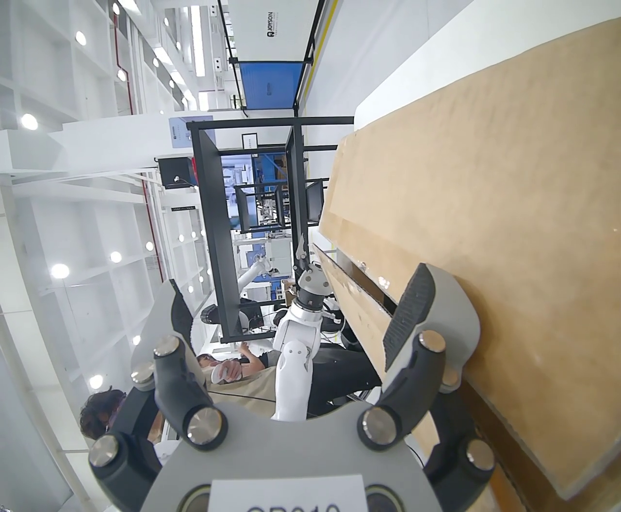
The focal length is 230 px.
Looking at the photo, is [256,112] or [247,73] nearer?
[247,73]

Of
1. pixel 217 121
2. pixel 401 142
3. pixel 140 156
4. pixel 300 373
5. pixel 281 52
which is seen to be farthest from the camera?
pixel 140 156

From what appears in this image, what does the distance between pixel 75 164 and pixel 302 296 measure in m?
4.640

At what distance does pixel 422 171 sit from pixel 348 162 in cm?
14.2

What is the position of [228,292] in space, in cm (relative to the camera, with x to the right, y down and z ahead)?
(-30.9, 14.2, 93.3)

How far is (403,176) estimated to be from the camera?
0.144m

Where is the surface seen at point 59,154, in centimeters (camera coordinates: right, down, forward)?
(-361.7, -152.7, 318.1)

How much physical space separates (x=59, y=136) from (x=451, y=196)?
5.049 meters

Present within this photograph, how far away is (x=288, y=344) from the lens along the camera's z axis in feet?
1.679

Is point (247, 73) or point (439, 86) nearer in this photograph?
point (439, 86)

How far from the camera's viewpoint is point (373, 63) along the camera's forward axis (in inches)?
59.79

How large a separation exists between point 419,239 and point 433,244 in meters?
0.011

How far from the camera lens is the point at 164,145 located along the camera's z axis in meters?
3.449

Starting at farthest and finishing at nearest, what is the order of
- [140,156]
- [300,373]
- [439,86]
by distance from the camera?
[140,156], [300,373], [439,86]

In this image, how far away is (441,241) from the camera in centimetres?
10.9

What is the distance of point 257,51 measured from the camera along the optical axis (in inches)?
101.77

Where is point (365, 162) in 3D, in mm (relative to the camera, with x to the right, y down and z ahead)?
(54, -87, 214)

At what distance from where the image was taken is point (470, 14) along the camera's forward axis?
0.810 ft

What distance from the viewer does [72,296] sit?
3178mm

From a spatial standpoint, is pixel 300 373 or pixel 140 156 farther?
pixel 140 156

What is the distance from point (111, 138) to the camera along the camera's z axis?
129.76 inches

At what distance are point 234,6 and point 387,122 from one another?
3.030 m

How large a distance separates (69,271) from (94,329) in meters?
0.956
